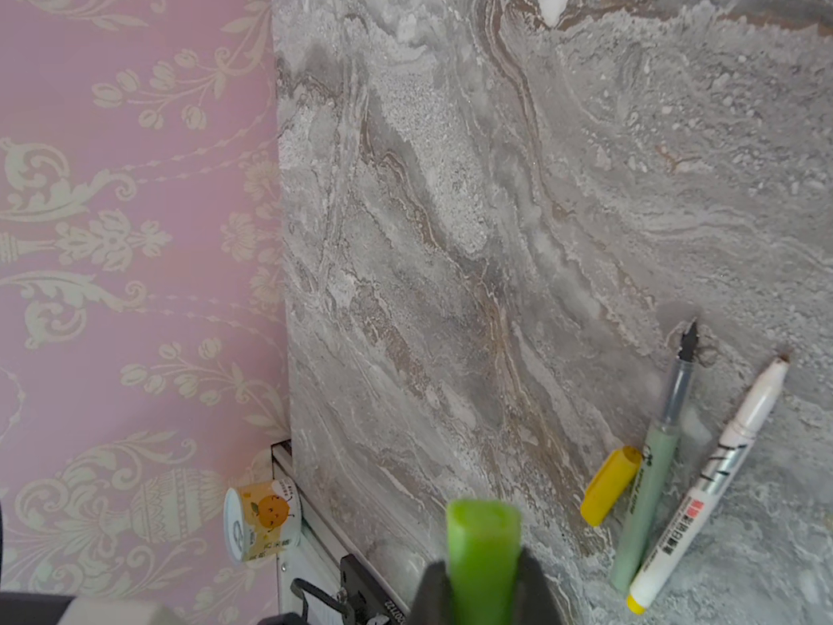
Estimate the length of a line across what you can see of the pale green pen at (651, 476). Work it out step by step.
Real size ≈ 12.3 cm
Edges: (618, 591), (696, 322)
Apparent size = √((696 − 618)² + (591 − 322)²) = 280 px
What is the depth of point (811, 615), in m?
0.19
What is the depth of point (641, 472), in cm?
22.4
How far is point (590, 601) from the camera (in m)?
0.27
